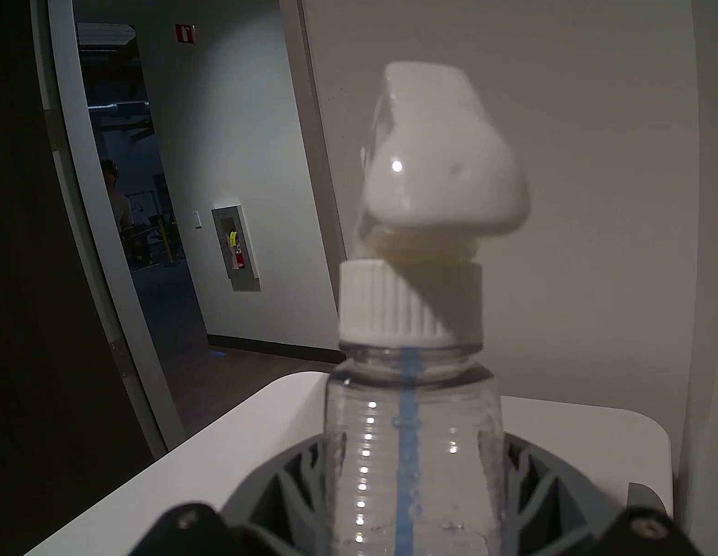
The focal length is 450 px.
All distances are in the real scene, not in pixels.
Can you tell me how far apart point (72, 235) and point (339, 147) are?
3.087ft

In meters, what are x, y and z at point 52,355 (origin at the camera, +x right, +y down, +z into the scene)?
(-0.793, 0.190, 1.118)

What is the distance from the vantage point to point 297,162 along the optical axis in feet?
8.717

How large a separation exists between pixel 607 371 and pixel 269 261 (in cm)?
278.8

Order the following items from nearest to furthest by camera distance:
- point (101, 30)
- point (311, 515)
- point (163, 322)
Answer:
point (311, 515), point (101, 30), point (163, 322)

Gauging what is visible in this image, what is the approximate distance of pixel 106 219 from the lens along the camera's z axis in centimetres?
127.1

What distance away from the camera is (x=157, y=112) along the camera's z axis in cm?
340.6

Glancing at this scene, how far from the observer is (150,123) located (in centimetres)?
379.8

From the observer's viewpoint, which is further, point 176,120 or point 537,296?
point 176,120

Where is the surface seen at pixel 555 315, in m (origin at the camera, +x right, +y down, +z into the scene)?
(0.218, 0.040, 0.474)

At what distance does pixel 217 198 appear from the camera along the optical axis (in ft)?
10.632

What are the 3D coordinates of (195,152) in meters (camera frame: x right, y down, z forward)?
(-1.162, -0.891, 3.248)

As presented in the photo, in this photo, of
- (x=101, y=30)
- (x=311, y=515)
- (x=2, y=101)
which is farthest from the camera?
(x=101, y=30)

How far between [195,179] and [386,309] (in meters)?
3.544

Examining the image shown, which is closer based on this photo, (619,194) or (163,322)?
(619,194)

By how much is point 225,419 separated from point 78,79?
1163 mm

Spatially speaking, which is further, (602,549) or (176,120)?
(176,120)

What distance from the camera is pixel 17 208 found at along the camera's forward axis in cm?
106.0

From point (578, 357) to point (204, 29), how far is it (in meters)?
3.133

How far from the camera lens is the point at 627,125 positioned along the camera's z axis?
1.257 feet

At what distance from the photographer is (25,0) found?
1037 millimetres

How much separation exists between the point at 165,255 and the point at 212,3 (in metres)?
2.684

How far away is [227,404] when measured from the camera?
8.836ft
